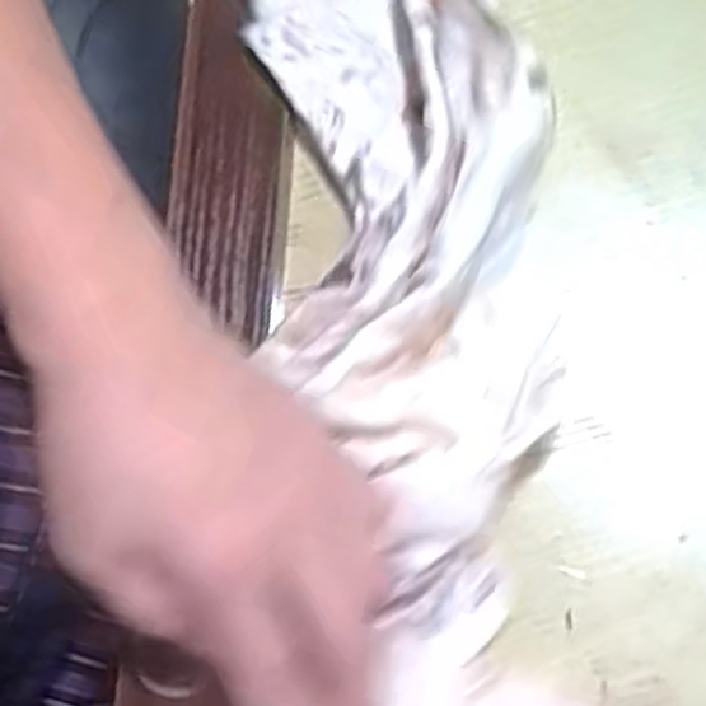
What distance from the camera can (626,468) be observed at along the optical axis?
1.210 feet

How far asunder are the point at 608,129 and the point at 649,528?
0.164 meters

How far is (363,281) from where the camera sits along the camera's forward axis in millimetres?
370

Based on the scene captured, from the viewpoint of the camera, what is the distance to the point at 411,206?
1.147 ft

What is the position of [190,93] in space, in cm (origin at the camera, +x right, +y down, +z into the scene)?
(-6.5, -10.7, 42.6)

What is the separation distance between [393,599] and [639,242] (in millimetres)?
168

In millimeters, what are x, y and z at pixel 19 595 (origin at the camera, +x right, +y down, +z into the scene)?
(-119, 89, 381)

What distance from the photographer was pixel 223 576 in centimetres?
29.6

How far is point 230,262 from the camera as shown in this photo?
0.407 meters

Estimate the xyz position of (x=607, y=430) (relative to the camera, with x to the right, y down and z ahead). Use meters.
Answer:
(0.099, 0.030, 0.372)

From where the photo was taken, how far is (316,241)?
0.413 metres

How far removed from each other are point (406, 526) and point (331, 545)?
0.150ft

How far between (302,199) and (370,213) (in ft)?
0.168

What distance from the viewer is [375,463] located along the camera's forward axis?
0.352 meters

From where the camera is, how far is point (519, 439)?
0.334 metres

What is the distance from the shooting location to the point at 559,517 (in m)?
0.368
